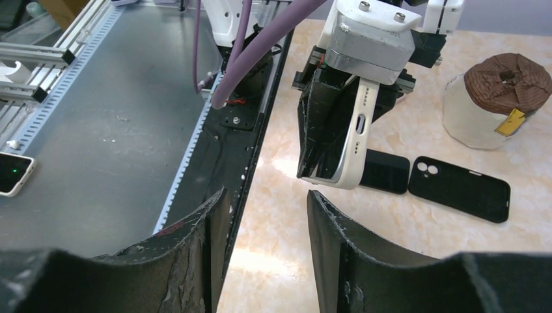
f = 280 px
Query: How far ahead along the tool axis is the phone case at [386, 174] from the TCP?
Result: 8.4 in
Query: The phone case at [386, 174] right of the gripper? Reply YES or NO.
Result: YES
